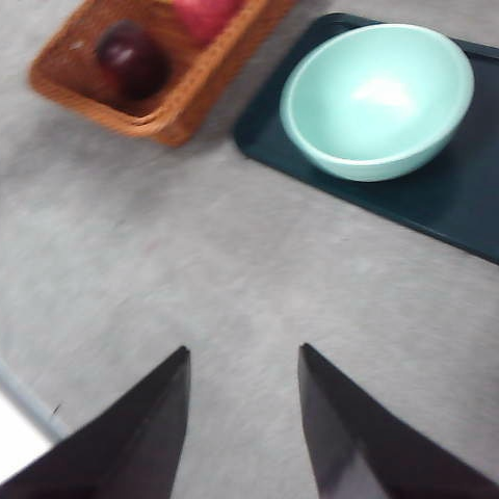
Centring the teal bowl at (375, 101) horizontally in the photo means moving it to the left.
For the dark tray at (491, 197) and the basket at (66, 75), the object closer to the fingertips of the gripper is the dark tray.
Toward the teal bowl at (375, 101), the dark tray at (491, 197) must move in the image in this vertical direction: up.
